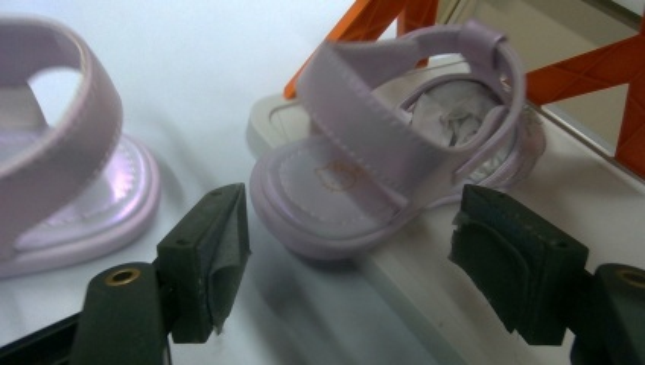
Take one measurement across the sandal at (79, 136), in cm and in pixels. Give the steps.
Real size ≈ 6.6 cm
Edges: (79, 38), (79, 260)
Apparent size = 260 - 38 = 222 px
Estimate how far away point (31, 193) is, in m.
0.07
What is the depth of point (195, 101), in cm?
17.6
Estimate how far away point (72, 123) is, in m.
0.07
